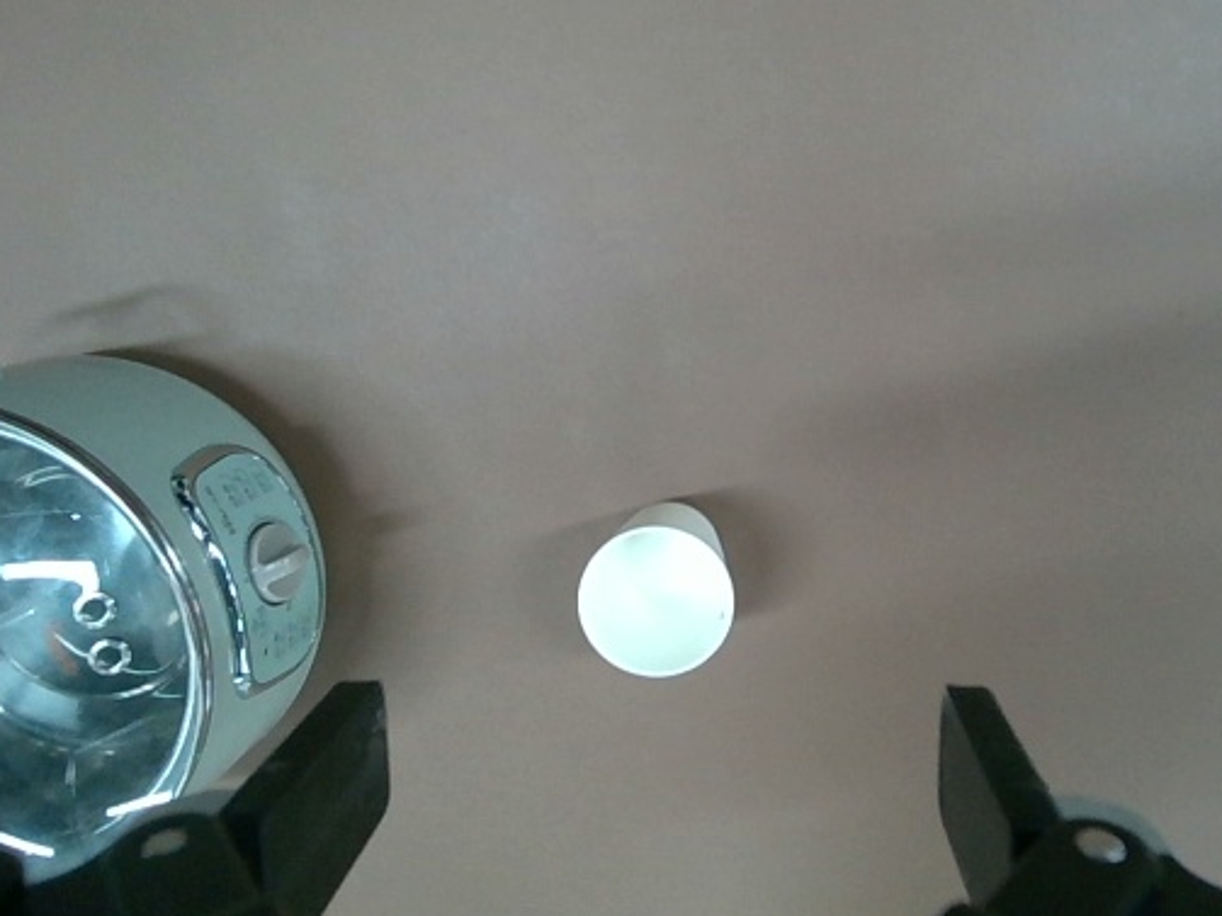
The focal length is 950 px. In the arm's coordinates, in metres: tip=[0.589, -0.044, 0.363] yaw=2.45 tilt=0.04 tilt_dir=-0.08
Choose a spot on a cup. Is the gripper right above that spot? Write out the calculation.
Cup: pixel (657, 598)
Going straight down, the gripper lands at: (725, 418)
Gap right in the image ≈ -0.033 m
Gap up in the image ≈ -0.075 m
Image right, in the arm's axes = (cos(yaw), sin(yaw)) = (cos(2.45), sin(2.45)) = (-0.770, 0.638)
Image up, in the arm's axes = (-sin(yaw), cos(yaw)) = (-0.638, -0.770)
Move = gap right * image right + gap up * image up = -0.033 * (-0.770, 0.638) + (-0.075) * (-0.638, -0.770) = (0.073, 0.037) m
New position = tip + move = (0.589, -0.044) + (0.073, 0.037) = (0.662, -0.007) m
Length of the move = sqrt(0.073^2 + 0.037^2) = 0.082 m
Lined up (within 0.02 m)? 0.082 >= 0.02, so no
